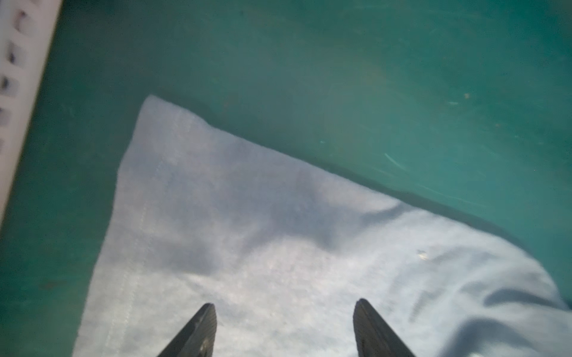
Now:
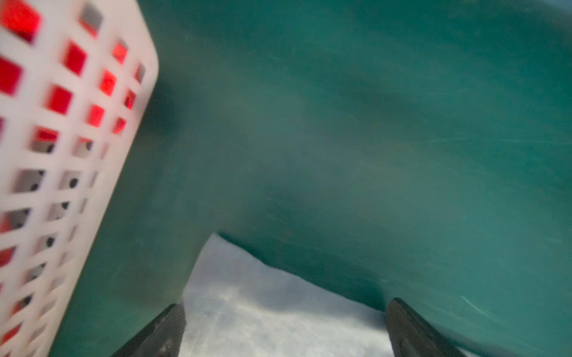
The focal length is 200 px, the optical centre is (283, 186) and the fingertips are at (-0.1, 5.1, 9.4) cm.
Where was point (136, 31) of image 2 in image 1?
out of view
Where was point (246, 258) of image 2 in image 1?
[189, 116]
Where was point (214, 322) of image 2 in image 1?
[163, 185]
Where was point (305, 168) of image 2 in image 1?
[241, 28]
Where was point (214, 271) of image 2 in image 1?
[156, 131]
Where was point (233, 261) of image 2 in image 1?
[175, 119]
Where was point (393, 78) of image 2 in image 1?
out of view
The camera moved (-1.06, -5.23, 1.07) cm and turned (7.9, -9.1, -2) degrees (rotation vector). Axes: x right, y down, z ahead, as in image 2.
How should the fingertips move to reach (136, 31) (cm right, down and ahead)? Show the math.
In image 1: out of view, so can't triangulate
Depth ≈ 7.5 cm
Right of the camera ≈ -5.5 cm
Down from the camera ≈ -5.4 cm
Offset = (right, down, depth) - fingertips = (-5.5, -5.4, 7.5) - (-0.1, 5.1, 9.4) = (-5.4, -10.5, -1.9) cm
Between the fingers? no
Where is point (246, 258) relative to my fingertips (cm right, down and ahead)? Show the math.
In image 1: (189, 116)
Lens distortion: small, but non-square pixels can throw off triangulation
Depth ≈ 10.2 cm
Right of the camera ≈ -1.9 cm
Down from the camera ≈ 3.4 cm
Offset = (right, down, depth) - fingertips = (-1.9, 3.4, 10.2) - (-0.1, 5.1, 9.4) = (-1.8, -1.7, 0.8) cm
Between the fingers? maybe
